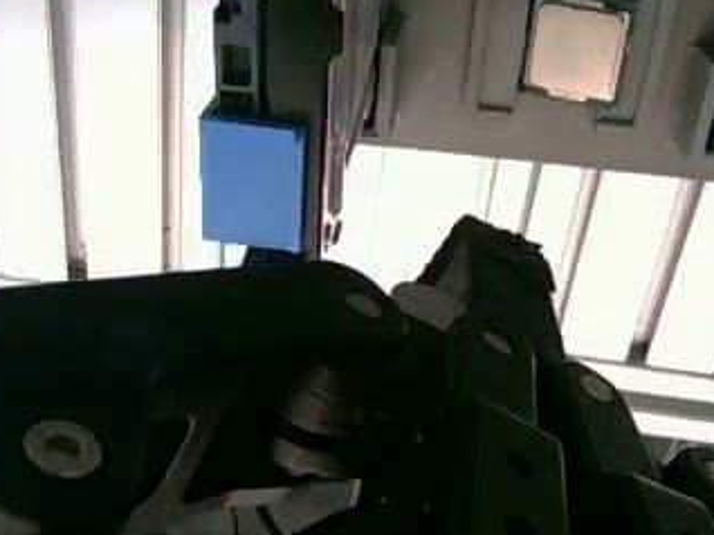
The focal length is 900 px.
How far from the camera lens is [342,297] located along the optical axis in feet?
0.37

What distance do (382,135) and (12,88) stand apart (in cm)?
15.0

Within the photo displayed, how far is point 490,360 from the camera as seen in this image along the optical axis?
11.6 cm

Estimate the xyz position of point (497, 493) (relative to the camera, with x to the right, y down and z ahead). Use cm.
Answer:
(1.4, 2.2, 8.5)

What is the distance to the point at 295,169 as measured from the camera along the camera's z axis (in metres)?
0.18

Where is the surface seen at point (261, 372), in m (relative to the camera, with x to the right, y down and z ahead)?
(-0.011, 0.012, 0.101)

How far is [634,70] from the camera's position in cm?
30.4

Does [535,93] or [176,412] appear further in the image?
[535,93]

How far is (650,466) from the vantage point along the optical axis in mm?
113

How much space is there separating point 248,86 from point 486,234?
2.15 inches

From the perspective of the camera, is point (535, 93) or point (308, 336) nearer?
point (308, 336)

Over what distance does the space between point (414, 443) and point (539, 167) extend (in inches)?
9.97

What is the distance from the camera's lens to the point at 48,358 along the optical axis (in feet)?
0.27

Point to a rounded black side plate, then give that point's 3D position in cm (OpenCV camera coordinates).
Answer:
(133,360), at (-2.1, 0.9, 8.7)

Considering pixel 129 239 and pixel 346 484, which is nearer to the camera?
pixel 346 484

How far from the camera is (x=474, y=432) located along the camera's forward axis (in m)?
0.09

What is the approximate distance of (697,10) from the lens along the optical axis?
0.30 meters

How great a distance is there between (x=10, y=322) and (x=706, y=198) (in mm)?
308
